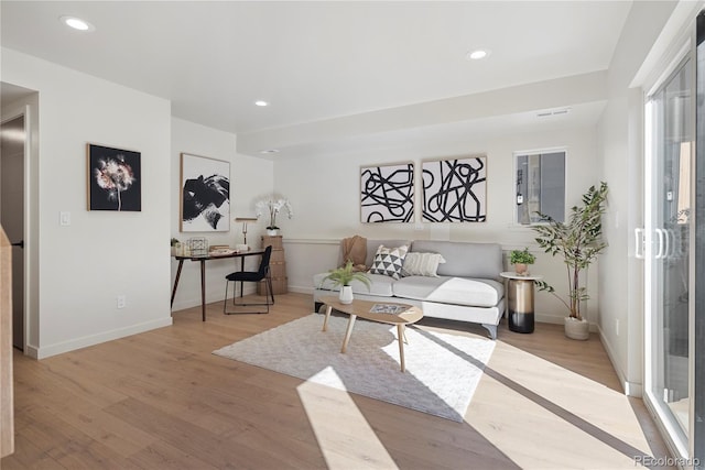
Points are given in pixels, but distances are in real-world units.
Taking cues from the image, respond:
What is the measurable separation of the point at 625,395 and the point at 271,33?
337cm

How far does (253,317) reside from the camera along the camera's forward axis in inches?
170

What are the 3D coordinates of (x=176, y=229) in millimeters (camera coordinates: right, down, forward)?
(-2201, -69, 4566)

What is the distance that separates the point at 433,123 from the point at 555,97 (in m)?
1.12

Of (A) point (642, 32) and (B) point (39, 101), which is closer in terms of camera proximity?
(A) point (642, 32)

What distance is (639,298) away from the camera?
2.30m

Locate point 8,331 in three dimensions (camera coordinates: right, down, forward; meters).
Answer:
(-0.61, 0.17, 0.64)

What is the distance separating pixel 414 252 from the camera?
15.1ft

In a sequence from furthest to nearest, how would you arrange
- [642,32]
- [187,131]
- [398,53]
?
[187,131], [398,53], [642,32]

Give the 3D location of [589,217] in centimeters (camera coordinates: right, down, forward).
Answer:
(226, -17, 347)

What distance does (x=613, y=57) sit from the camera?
2840mm

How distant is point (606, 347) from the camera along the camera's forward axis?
3.15 meters

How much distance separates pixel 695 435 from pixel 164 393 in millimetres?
2804

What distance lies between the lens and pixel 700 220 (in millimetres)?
1541

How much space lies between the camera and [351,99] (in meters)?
3.83

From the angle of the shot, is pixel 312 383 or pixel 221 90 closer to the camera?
pixel 312 383

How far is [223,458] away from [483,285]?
2784 millimetres

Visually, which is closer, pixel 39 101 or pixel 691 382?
pixel 691 382

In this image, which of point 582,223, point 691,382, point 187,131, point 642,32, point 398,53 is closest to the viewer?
point 691,382

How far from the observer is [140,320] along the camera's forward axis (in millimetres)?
3703

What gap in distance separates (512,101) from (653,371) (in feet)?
8.00

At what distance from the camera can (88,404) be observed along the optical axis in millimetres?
2250

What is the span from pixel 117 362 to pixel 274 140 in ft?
10.4
